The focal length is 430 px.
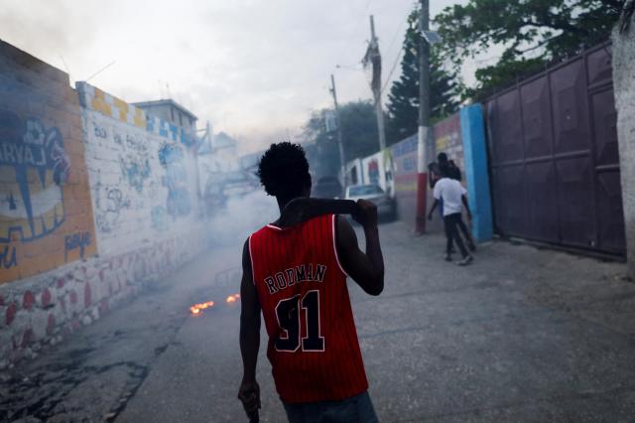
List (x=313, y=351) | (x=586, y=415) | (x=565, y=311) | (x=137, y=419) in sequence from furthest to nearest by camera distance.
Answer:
1. (x=565, y=311)
2. (x=137, y=419)
3. (x=586, y=415)
4. (x=313, y=351)

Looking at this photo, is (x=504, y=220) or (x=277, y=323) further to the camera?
(x=504, y=220)

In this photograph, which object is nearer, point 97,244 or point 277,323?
point 277,323

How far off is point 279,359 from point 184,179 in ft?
37.9

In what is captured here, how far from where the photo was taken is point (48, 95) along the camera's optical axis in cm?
608

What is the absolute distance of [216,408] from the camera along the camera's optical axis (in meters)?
3.34

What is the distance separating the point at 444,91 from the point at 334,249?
33.9 metres

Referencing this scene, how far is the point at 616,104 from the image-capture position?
5012 mm

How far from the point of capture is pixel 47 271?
5520 millimetres

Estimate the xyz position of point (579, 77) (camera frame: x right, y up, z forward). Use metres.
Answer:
(3.66, 1.86, 6.02)

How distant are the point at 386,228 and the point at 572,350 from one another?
11.2 m

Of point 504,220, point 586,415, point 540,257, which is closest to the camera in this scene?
point 586,415

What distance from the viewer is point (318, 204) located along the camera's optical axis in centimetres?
170

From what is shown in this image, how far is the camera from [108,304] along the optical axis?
7.05 m

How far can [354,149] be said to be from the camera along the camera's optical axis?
39.5m

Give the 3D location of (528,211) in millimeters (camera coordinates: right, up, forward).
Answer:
(3780, 9, 7746)

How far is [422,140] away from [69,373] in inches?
378

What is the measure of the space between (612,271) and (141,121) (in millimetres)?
9303

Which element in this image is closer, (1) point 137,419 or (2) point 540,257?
(1) point 137,419

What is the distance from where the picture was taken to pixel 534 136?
7309 mm

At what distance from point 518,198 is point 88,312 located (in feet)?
24.6

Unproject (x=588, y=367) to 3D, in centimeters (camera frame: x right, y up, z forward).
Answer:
(202, -117, 322)

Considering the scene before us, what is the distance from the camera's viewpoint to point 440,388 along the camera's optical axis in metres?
3.21
